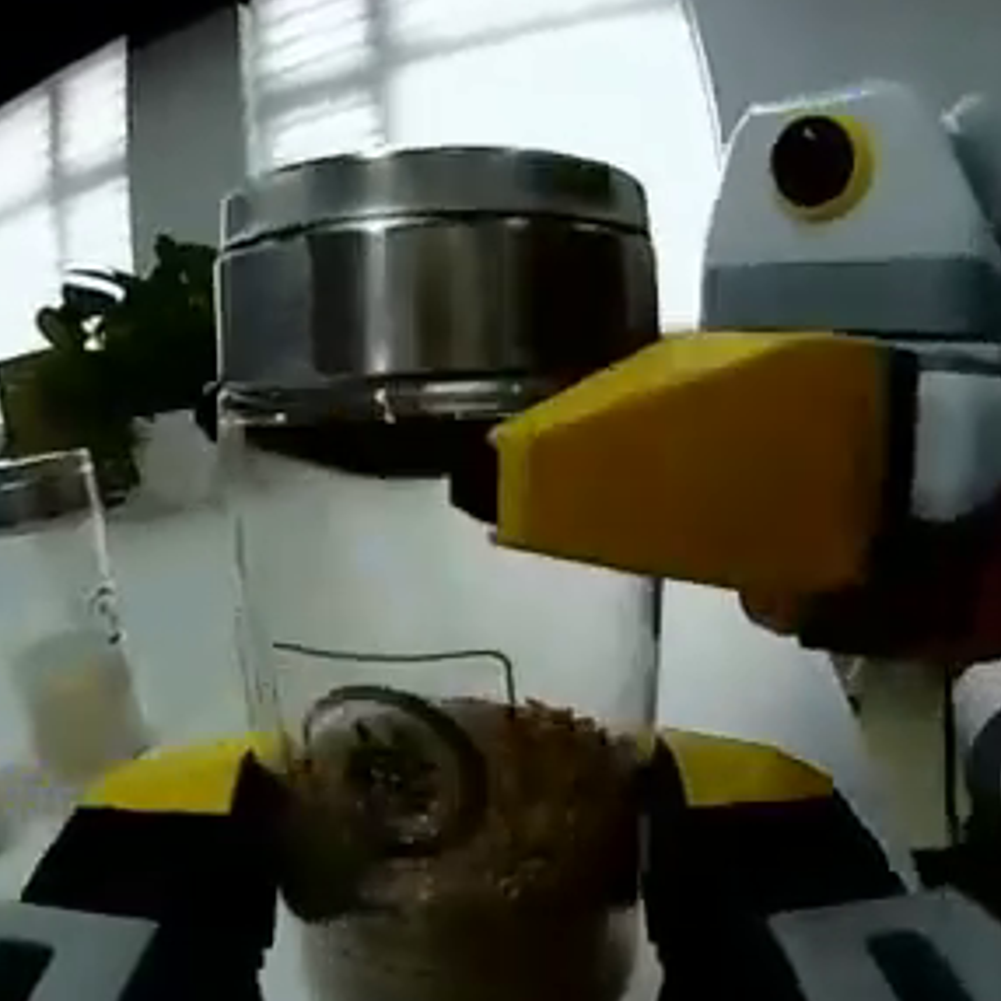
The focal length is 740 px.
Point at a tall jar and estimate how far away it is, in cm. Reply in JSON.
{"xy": [453, 684], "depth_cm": 7.5}
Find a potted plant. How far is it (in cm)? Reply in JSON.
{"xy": [127, 372], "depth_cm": 88.4}
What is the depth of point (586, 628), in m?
0.079
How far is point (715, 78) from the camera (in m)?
2.108
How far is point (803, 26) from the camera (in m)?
1.981
